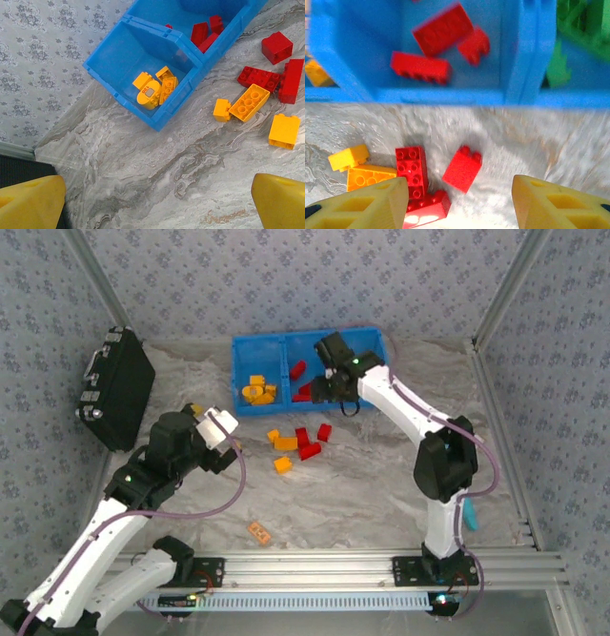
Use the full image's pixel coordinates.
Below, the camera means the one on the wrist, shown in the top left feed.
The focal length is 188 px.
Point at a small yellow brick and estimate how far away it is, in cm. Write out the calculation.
Location: (222, 110)
Endpoints: (221, 121), (222, 99)
Size in the image = sqrt((222 - 221)^2 + (121 - 99)^2) = 22 px
Physical size: about 4.0 cm
Depth = focal length * physical size / size in the image = 188 * 4.0 / 22 = 34.2 cm
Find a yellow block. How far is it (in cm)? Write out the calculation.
Location: (284, 131)
Endpoints: (280, 146), (287, 116)
Size in the image = sqrt((287 - 280)^2 + (146 - 116)^2) = 31 px
Physical size: about 4.6 cm
Depth = focal length * physical size / size in the image = 188 * 4.6 / 31 = 27.9 cm
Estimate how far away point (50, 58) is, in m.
0.51
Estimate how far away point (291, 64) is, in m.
0.29
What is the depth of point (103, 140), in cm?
47.2
